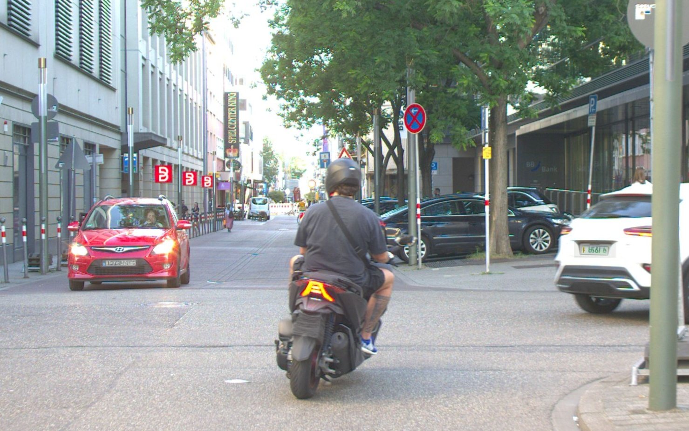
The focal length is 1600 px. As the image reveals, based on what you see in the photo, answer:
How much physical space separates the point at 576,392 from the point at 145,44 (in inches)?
2307

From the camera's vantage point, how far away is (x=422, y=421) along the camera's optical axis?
10539mm

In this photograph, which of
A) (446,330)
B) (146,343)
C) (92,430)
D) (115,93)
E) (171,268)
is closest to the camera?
(92,430)

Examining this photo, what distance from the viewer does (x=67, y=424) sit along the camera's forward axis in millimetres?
10131

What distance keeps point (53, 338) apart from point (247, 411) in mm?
5821

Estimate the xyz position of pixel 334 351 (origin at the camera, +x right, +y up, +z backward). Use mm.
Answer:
(-69, -922, -10932)

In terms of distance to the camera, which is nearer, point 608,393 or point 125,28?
point 608,393

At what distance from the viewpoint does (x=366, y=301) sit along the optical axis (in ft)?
36.3

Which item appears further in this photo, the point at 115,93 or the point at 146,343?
the point at 115,93

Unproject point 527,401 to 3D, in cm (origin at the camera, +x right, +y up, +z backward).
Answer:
(131, -132, -1146)

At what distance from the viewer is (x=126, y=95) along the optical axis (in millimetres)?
59272

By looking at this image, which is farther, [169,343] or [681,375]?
[169,343]

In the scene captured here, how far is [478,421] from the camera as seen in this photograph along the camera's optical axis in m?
10.5

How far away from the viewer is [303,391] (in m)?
10.8

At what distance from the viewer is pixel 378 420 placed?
10.5 metres

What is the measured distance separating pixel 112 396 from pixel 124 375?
1196 millimetres

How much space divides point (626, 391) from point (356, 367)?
2.12 metres

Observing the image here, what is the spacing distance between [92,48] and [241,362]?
128 ft

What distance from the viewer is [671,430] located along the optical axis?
32.5 ft

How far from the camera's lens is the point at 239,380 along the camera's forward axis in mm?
12547

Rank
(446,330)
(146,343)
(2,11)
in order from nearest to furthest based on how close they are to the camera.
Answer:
(146,343), (446,330), (2,11)

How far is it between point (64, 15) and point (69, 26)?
1158 mm

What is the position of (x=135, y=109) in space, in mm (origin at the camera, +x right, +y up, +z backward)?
(-8119, 4079, -61789)
